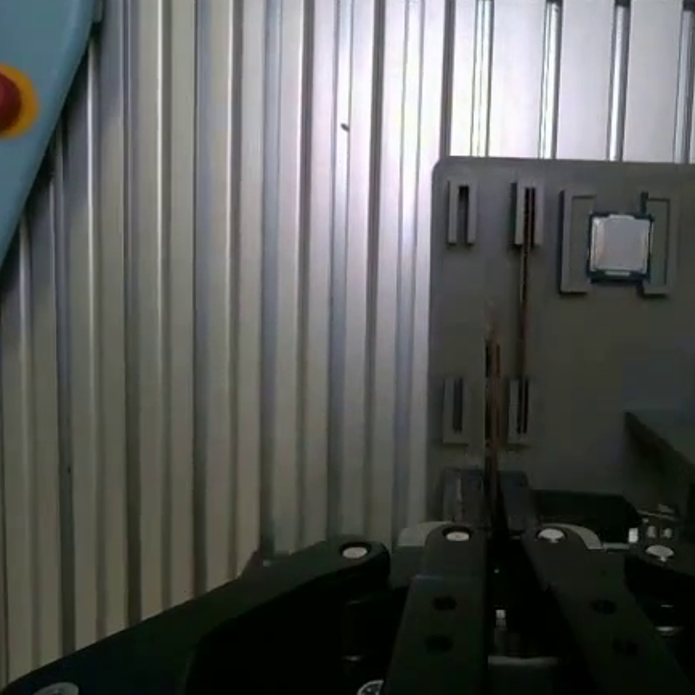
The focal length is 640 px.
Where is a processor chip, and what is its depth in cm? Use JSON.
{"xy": [621, 246], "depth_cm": 35.0}
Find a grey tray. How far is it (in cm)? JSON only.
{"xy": [573, 342], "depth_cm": 36.4}
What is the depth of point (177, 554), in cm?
37.9
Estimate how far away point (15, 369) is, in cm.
36.7
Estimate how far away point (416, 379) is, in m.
0.373
